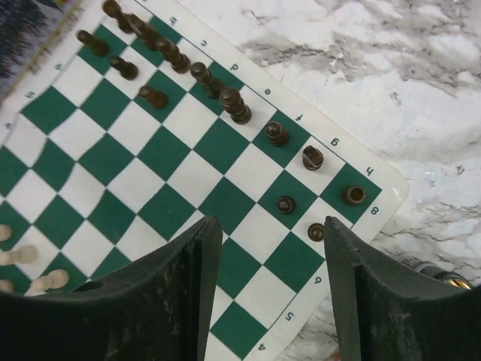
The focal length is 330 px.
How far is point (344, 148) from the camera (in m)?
0.275
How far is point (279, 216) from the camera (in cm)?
27.6
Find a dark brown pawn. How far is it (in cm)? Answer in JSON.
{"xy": [176, 58], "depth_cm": 27.1}
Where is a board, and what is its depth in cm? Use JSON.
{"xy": [104, 171], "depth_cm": 29.2}
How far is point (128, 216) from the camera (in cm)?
28.7
